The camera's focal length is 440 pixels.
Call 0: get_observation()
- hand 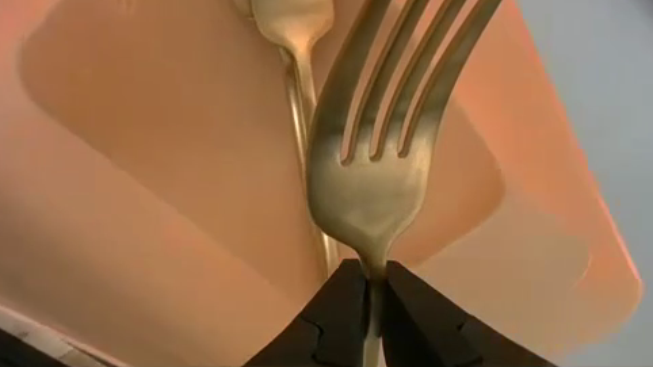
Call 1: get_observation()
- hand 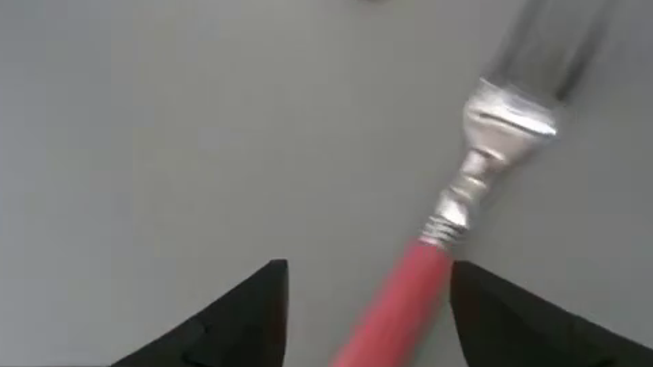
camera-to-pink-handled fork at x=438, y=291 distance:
12.8 cm.
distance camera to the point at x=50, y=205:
17.4 cm.
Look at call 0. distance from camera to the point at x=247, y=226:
17.3 cm.
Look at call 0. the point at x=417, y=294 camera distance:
8.3 cm.
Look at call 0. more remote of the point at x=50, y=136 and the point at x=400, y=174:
The point at x=50, y=136.
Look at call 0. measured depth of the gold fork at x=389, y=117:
9.5 cm.
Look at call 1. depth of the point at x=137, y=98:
18.0 cm.
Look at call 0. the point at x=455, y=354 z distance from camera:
6.0 cm.
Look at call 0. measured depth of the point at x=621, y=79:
16.8 cm.
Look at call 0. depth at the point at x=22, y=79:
13.3 cm.
